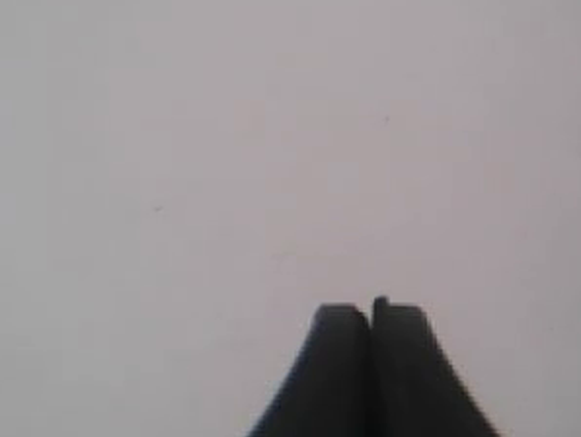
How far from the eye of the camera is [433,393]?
9.5 centimetres

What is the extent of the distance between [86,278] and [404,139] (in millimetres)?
115

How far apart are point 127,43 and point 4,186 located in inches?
3.38

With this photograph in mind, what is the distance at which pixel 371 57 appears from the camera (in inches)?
14.51

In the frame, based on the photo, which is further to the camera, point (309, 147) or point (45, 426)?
point (309, 147)

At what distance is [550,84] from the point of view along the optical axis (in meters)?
0.341

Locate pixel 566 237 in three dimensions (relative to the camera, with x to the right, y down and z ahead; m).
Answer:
(0.084, 0.006, 0.291)

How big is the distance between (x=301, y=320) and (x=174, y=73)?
13.9 cm

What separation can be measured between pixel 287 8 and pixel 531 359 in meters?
0.198

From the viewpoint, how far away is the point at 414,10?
385 millimetres

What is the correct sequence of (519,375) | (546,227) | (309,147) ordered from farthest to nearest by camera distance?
1. (309,147)
2. (546,227)
3. (519,375)

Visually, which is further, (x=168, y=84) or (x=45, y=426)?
(x=168, y=84)

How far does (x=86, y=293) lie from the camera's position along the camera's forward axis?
0.309 m

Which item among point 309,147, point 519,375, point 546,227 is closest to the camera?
point 519,375

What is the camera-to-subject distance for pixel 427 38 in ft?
1.218

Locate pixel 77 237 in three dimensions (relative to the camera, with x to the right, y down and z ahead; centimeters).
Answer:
(-7.0, 0.6, 32.6)

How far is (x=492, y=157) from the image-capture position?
0.320 m

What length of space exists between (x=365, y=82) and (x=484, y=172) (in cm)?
6.7

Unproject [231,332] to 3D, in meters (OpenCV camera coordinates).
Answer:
(-0.017, 0.033, 0.288)

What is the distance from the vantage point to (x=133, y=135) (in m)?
0.359

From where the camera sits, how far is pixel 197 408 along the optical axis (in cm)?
27.2

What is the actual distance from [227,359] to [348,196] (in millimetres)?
70
